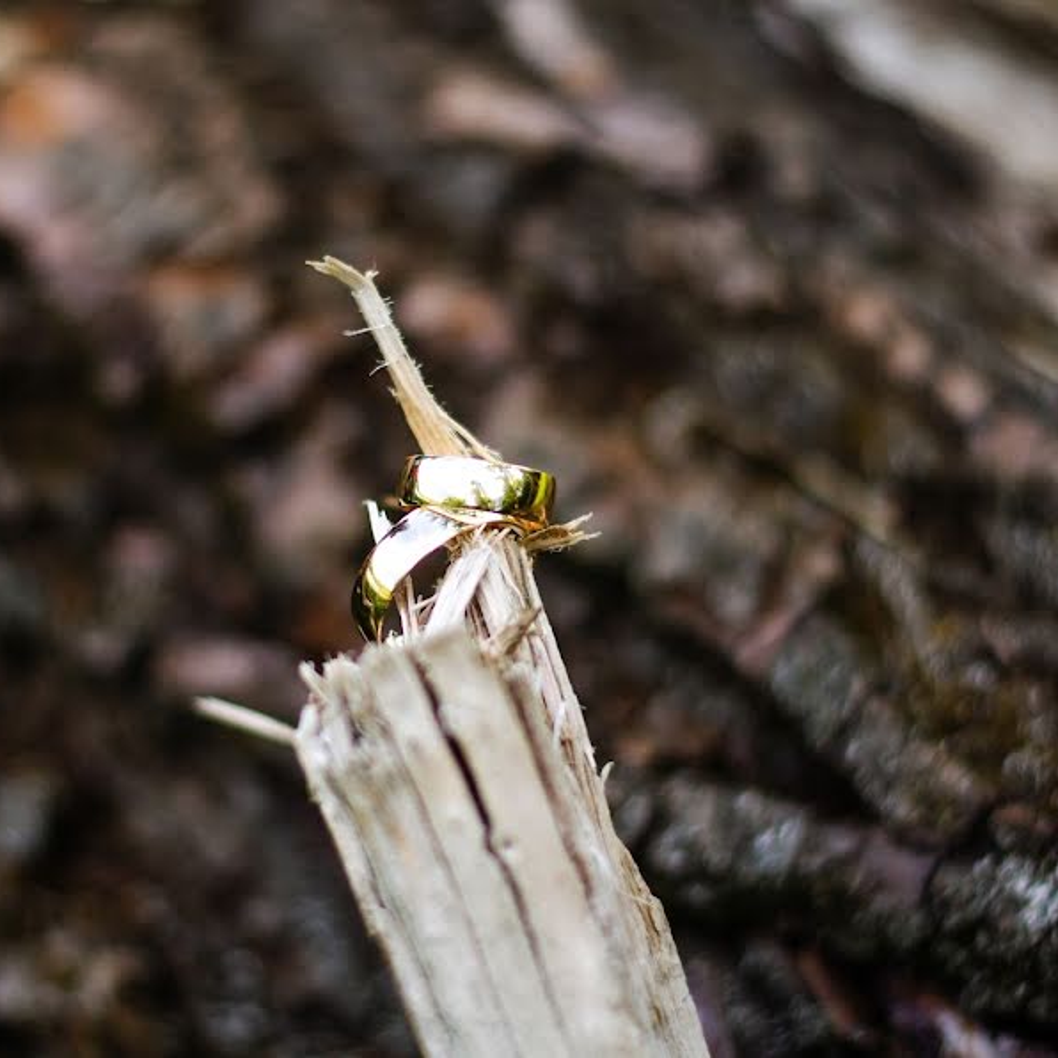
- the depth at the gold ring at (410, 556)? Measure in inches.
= 8.7
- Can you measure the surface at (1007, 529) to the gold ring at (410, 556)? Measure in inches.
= 4.7
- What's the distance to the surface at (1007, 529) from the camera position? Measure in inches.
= 11.4
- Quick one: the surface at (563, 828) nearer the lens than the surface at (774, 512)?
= Yes
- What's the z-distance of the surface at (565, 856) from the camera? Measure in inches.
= 7.9
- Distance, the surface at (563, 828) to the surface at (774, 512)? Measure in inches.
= 4.4
